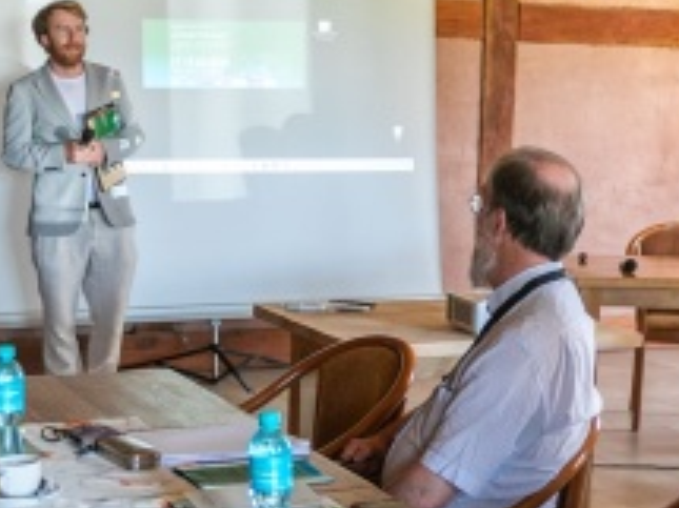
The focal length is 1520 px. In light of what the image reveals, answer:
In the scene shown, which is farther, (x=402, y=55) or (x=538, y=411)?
(x=402, y=55)

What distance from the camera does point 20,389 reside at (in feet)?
8.88

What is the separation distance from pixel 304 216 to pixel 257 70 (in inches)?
28.8

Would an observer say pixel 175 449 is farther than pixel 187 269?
No

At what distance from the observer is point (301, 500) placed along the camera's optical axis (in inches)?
95.8

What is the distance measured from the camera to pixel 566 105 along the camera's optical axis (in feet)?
26.6

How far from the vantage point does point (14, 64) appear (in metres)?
6.66

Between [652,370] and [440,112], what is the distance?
66.4 inches

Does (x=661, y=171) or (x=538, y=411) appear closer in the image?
(x=538, y=411)

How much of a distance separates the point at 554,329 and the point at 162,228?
14.3 feet

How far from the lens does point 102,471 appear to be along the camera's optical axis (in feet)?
8.49

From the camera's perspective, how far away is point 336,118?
7381 mm

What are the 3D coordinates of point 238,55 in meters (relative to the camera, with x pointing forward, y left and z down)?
(7.14, 0.47, -0.93)

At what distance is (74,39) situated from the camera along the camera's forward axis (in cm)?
601

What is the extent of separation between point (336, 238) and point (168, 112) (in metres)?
1.05

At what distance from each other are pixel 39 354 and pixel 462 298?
10.1ft

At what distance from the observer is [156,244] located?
704 cm

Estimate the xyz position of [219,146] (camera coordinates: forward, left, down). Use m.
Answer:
(7.15, 0.56, -0.50)

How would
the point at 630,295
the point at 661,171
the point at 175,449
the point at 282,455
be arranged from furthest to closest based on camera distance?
the point at 661,171, the point at 630,295, the point at 175,449, the point at 282,455

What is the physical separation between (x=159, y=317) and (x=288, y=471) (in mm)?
4911

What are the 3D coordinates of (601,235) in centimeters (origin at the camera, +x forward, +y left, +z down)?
(826, -140, -10)

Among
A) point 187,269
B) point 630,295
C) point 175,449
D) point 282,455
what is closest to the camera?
point 282,455

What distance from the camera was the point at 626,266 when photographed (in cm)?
560
